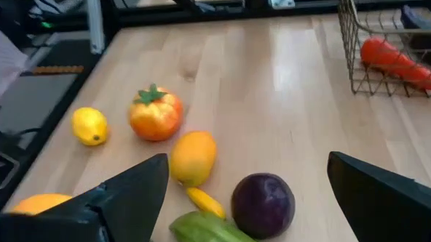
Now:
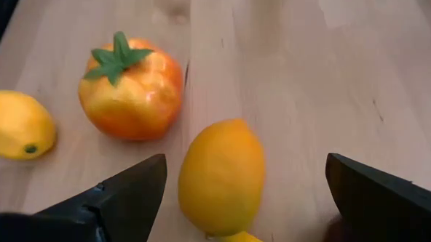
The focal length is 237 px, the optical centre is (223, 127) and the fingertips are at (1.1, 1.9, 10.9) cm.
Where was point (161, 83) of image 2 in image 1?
[170, 110]
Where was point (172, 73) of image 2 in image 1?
[176, 105]
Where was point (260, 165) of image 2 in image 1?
[211, 155]
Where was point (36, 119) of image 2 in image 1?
[101, 123]
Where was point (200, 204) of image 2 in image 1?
[176, 167]
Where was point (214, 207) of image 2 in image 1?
[182, 169]
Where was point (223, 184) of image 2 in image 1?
[189, 160]
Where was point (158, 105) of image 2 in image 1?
[166, 120]
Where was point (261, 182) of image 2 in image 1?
[212, 164]
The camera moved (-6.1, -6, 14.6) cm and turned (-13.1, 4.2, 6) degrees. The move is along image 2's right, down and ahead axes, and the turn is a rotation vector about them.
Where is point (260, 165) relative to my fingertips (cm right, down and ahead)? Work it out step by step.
In image 1: (211, 155)
Lens distortion: small
Corrected for the turn = (211, 155) rotated by (13.1, -4.2, -6) degrees = (194, 103)
Disparity in x = 194 - 260 = -66 px
Pixels from centre = 194 - 223 = -29 px
Depth = (focal length × move right - pixels from centre × move ahead) / disparity = (237 × (-6.1) - (-29) × 14.6) / (-66) = (-1445.7 - (-423.4)) / (-66) = -1022.3 / (-66) = 15.5 cm
Right of the camera = (x - centre x) × depth / focal length = (260 - 223) × 15.5 / 237 = 2.4 cm
Down from the camera = (y - centre y) × depth / focal length = (165 - 127) × 15.5 / 237 = 2.5 cm
Offset = (right, down, depth) - fingertips = (2.4, 2.5, 15.5) - (1.1, 1.9, 10.9) = (1.3, 0.6, 4.6) cm
Between the fingers? no
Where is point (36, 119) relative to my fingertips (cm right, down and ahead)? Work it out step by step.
In image 1: (101, 123)
Lens distortion: small
Corrected for the turn = (101, 123) rotated by (13.1, -4.2, -6) degrees = (72, 81)
Disparity in y = 81 - 119 = -38 px
Pixels from centre = 81 - 127 = -46 px
Depth = (focal length × move down - pixels from centre × move ahead) / disparity = (237 × (-6) - (-46) × 14.6) / (-38) = (-1422 - (-671.6)) / (-38) = -750.4 / (-38) = 19.7 cm
Right of the camera ≈ -15.7 cm
Down from the camera ≈ -0.7 cm
Offset = (right, down, depth) - fingertips = (-15.7, -0.7, 19.7) - (1.1, 1.9, 10.9) = (-16.8, -2.6, 8.8) cm
Between the fingers? no
